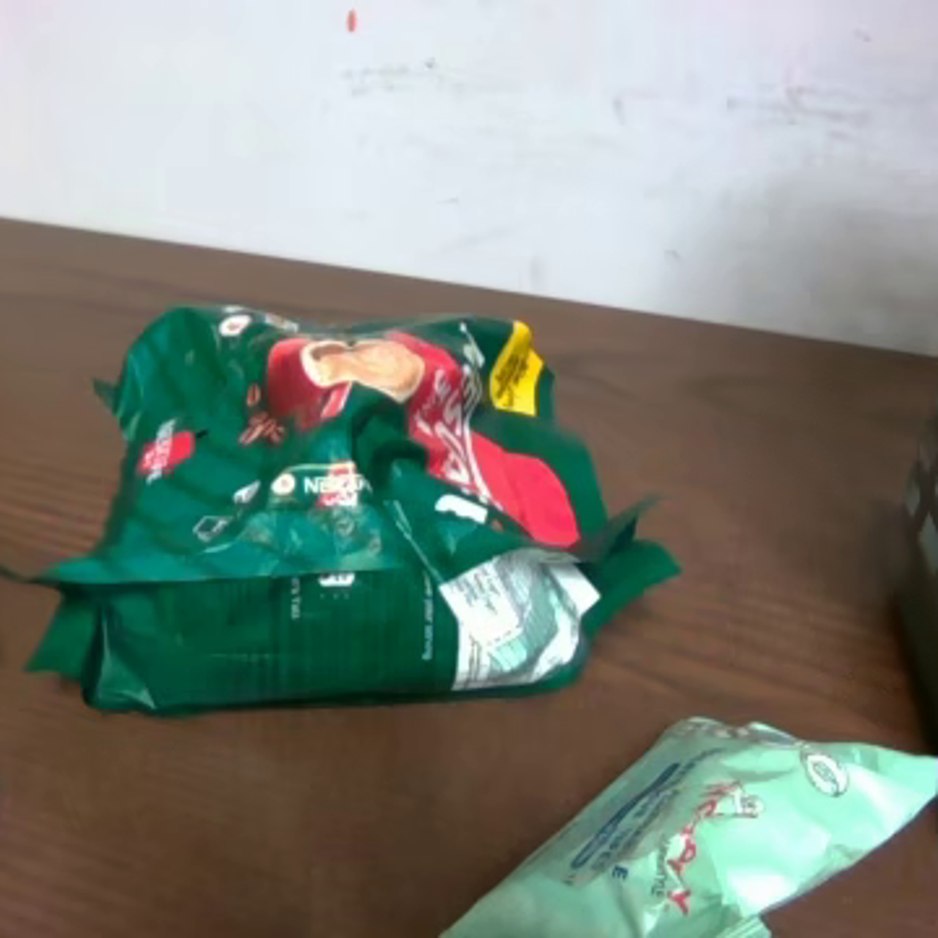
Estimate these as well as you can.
Input: am I lined up on the green Nescafe bag at (360, 548) to within 3 cm
Return JSON.
Output: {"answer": false}
Input: Is the pale green packet left or right of the gripper, and by how much, in cm? Return JSON. Positive means right.
Output: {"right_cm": 8.8}
Input: Find the gripper-frame vertical offset from the pointing axis to the pale green packet. (in cm) Return JSON. Count down as positive.
Output: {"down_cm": 10.1}
Input: What distance separates the pale green packet from the camera, in cm? Return JSON.
Output: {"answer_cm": 21.5}
Input: depth from camera for the green Nescafe bag at (360, 548)
(in cm) Return JSON.
Output: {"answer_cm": 27.5}
